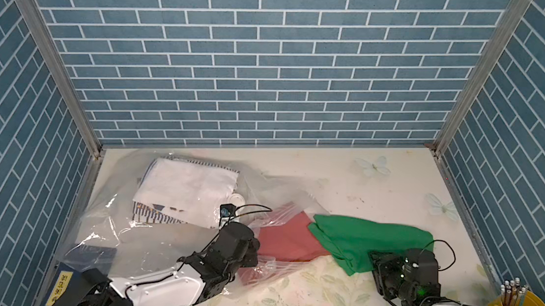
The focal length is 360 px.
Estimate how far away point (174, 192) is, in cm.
100.3
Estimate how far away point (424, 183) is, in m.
1.141
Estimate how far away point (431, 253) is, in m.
0.746
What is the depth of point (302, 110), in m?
1.152
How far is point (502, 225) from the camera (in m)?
0.968
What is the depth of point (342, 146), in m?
1.276
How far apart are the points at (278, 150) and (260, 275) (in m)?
0.521
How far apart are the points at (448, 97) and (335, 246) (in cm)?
60.5
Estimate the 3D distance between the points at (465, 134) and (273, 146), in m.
0.612
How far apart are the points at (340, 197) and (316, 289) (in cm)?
31.0
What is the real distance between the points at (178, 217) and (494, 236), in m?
0.879
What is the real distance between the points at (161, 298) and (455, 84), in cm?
102.5
